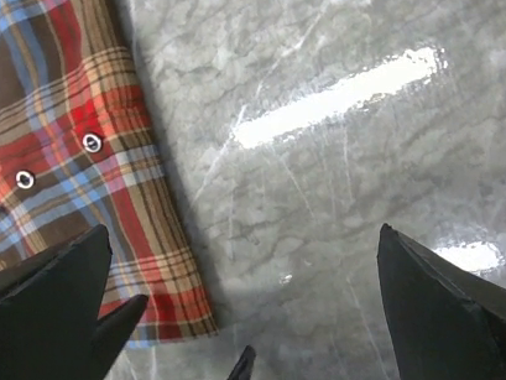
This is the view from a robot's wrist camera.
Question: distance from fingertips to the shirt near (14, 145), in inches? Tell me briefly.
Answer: 9 inches in a straight line.

